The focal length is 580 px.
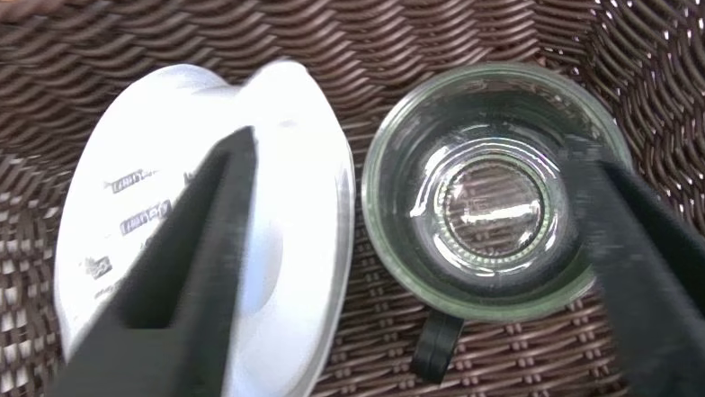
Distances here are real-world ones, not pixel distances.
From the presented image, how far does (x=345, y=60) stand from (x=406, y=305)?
0.094 m

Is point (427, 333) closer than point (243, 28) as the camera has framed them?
No

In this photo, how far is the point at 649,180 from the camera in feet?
0.649

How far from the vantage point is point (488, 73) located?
0.177m

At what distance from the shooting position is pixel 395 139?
18.3cm

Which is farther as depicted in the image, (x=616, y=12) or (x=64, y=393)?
(x=616, y=12)

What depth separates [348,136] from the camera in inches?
9.35

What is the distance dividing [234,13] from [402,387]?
14.3 centimetres

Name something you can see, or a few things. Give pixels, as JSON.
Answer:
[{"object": "white ring band", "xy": [298, 204]}, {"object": "little glass cup", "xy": [495, 192]}]

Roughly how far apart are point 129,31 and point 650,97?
16.7 cm

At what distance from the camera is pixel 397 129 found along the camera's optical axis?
0.599 feet

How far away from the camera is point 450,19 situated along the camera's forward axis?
19.9 centimetres

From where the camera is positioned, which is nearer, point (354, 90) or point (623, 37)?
point (623, 37)

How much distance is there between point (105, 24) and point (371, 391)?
0.154 metres

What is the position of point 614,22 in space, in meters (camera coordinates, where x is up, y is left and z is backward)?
(0.060, -0.089, -0.191)

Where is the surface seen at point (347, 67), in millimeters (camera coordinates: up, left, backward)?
(48, 2, -211)

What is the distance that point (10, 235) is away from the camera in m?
0.236

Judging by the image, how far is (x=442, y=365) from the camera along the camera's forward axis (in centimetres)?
20.1
